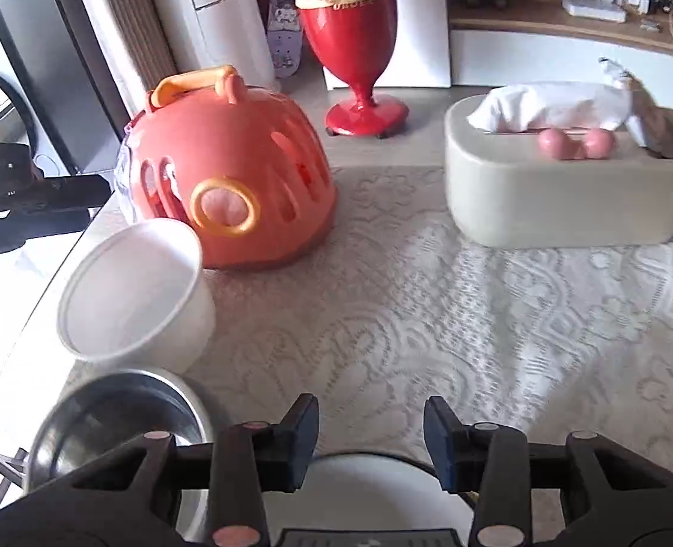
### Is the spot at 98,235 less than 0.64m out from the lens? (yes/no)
no

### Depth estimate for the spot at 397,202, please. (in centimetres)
46cm

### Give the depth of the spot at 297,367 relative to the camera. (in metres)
0.35m

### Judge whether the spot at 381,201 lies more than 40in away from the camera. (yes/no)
no

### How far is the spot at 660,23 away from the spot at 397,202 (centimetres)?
156cm

